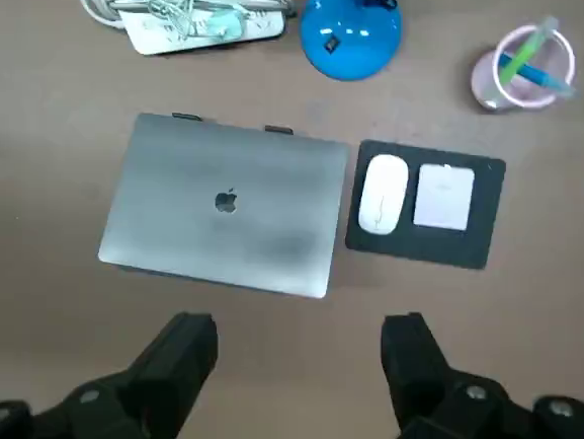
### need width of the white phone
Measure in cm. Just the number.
7.6

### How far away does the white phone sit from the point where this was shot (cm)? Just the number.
55.8

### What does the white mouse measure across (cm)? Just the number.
5.7

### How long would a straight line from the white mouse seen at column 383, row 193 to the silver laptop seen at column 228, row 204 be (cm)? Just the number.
21.2

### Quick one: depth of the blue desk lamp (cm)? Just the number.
53.0

